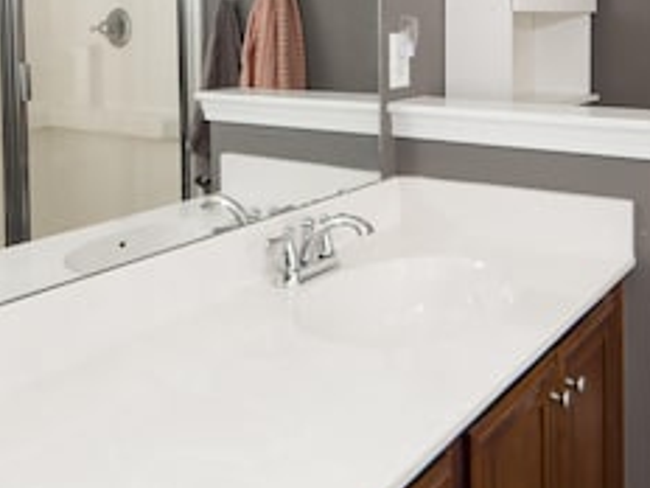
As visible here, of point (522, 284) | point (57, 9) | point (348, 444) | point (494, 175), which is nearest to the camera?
point (348, 444)

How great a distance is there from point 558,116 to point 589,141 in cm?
8

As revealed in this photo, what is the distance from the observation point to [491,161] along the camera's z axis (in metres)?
2.03

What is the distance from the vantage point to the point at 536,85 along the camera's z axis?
289cm

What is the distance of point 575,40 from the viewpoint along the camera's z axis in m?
2.84

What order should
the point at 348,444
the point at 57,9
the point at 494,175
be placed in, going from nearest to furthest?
the point at 348,444
the point at 57,9
the point at 494,175

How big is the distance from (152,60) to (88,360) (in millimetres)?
448

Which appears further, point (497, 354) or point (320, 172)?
point (320, 172)

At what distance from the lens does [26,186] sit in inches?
53.2

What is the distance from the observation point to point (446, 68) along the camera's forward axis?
2.35m

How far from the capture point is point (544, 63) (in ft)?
9.51

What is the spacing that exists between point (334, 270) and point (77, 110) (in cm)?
57

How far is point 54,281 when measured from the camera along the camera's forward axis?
138 cm

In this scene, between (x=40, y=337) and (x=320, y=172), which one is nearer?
(x=40, y=337)

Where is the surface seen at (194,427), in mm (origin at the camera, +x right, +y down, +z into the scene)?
(-145, 209, 1157)

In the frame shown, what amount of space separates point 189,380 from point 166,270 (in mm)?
289

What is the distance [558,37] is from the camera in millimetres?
2867

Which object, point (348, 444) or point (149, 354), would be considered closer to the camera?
point (348, 444)

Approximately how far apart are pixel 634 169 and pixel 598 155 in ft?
0.25

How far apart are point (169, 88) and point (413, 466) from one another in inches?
30.1

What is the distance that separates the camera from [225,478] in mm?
1021

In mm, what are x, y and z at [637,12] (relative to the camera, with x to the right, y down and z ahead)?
(891, -658, 2776)

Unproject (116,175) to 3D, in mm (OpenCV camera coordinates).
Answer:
(-295, -98, 1489)
